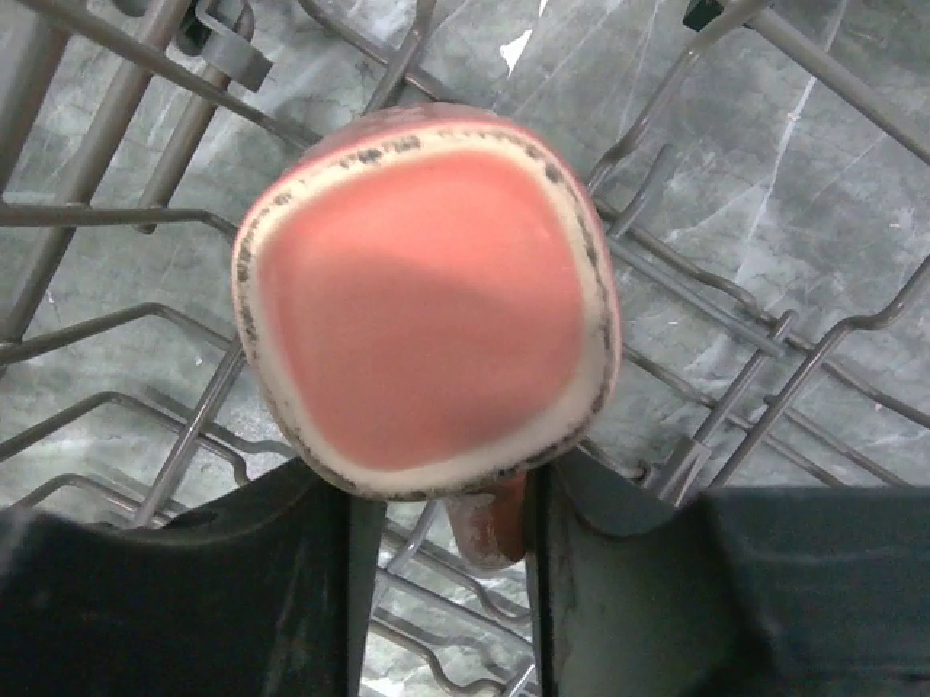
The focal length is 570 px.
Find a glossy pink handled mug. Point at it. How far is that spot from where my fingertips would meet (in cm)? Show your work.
Where the fingertips would meet: at (464, 409), depth ≈ 14.9 cm
Glossy pink handled mug: at (425, 296), depth ≈ 7.2 cm
Forward = object depth − fingertip depth = 7.2 − 14.9 = -7.7 cm
Right of the fingertips ≈ -0.3 cm
Down from the fingertips ≈ -2.3 cm
Distance = √(forward² + right² + down²) = √((-7.7)² + (-0.3)² + (-2.3)²) = 8.0 cm
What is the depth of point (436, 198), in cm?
6.8
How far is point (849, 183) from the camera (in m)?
0.16
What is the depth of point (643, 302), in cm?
16.4
